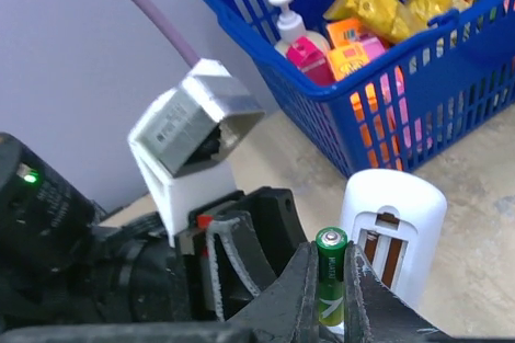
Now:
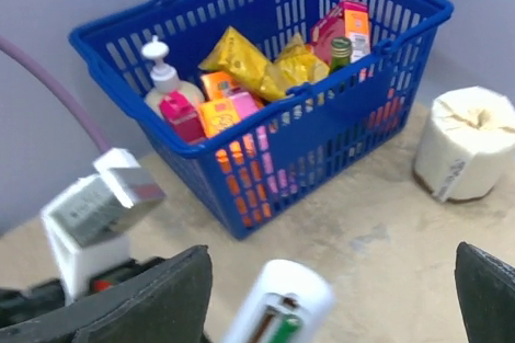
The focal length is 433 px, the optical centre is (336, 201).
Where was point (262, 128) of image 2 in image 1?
[399, 68]
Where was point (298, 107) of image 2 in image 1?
[440, 42]
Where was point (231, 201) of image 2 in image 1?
[364, 153]
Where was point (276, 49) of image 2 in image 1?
out of view
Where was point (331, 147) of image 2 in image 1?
[474, 93]
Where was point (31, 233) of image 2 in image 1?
hidden
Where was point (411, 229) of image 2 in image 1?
out of view
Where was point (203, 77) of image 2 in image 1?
[328, 27]
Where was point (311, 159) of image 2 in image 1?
[450, 108]
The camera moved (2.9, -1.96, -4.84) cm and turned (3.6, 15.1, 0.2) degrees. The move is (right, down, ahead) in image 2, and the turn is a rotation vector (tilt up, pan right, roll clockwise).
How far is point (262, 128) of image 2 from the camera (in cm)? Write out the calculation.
In image 1: (399, 68)
Lens distortion: small
Without the rotation = (399, 68) rotated by (-3.6, -15.1, -0.2) degrees = (284, 98)
Disparity in y = 98 - 128 = -30 px
Pixels from centre = 98 - 201 = -103 px
Depth = (focal length * move down - pixels from centre * move ahead) / disparity = (433 * (-1.96) - (-103) * (-4.84)) / (-30) = (-848.68 - 498.52) / (-30) = -1347.2 / (-30) = 44.9 cm
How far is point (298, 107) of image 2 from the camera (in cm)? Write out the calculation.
In image 1: (440, 42)
Lens distortion: small
Without the rotation = (440, 42) rotated by (-3.6, -15.1, -0.2) degrees = (323, 76)
Disparity in y = 76 - 107 = -31 px
Pixels from centre = 76 - 201 = -125 px
Depth = (focal length * move down - pixels from centre * move ahead) / disparity = (433 * (-1.96) - (-125) * (-4.84)) / (-31) = (-848.68 - 605) / (-31) = -1453.68 / (-31) = 46.9 cm
